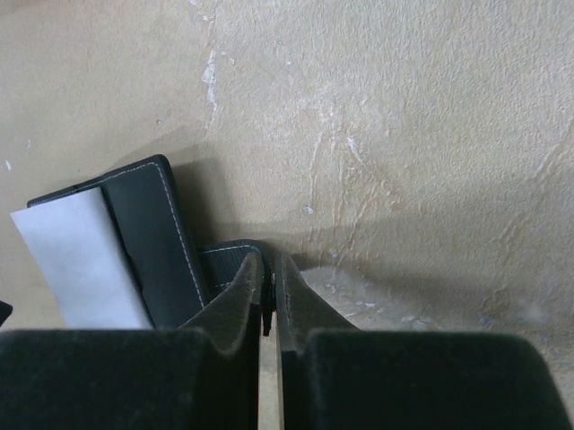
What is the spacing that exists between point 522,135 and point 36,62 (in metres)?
0.227

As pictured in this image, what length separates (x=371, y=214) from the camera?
137 millimetres

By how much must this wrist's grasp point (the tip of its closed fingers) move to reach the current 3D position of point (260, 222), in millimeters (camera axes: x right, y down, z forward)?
(-4, -15, 13)

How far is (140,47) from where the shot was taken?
6.44 inches

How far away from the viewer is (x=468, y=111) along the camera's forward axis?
0.112 metres

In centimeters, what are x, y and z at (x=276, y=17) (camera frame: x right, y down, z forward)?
(-0.4, -6.6, 13.0)

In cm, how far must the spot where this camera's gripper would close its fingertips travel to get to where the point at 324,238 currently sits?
2.3

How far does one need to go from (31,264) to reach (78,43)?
0.600 feet

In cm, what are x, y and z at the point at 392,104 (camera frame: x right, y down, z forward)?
(3.2, -3.4, 12.1)

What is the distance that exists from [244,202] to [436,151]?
77 millimetres

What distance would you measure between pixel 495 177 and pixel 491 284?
0.035 m

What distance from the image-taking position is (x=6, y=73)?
219 mm

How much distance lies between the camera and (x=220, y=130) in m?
0.157

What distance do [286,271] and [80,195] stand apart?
12.9 centimetres

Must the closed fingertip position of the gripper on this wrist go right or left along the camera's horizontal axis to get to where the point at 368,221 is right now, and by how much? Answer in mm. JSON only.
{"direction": "right", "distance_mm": 35}

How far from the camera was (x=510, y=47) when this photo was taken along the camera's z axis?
102mm

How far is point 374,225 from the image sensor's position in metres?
0.137

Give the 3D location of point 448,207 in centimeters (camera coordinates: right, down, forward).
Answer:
(5.0, -0.2, 12.3)

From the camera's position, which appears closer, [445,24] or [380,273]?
[445,24]

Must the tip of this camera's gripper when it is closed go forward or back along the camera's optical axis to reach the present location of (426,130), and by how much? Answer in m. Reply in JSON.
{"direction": "back", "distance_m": 0.030}

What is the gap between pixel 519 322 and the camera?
0.406 feet

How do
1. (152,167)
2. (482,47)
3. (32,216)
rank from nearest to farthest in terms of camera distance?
(482,47), (152,167), (32,216)

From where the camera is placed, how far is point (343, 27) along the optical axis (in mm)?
121

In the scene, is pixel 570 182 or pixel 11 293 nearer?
pixel 570 182

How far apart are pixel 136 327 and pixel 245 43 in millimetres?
156

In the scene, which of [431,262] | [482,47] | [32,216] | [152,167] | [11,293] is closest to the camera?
[482,47]
